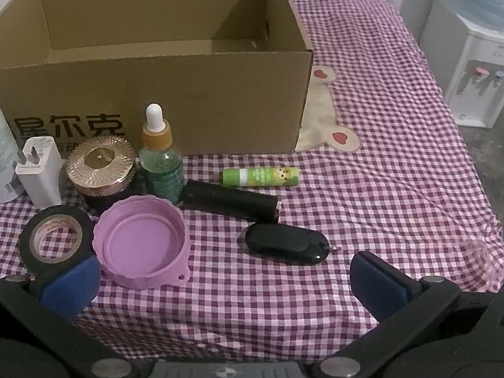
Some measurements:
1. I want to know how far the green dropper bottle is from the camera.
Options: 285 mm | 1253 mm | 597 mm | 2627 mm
285 mm
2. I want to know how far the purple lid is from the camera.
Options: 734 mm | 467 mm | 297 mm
297 mm
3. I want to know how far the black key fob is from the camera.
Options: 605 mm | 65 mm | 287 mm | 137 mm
287 mm
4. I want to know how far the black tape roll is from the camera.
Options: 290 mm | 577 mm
290 mm
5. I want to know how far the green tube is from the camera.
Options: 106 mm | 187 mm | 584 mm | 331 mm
331 mm
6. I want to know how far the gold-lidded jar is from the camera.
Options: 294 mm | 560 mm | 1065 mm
294 mm
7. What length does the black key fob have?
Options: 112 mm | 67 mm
67 mm
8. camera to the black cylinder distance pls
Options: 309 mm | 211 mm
309 mm
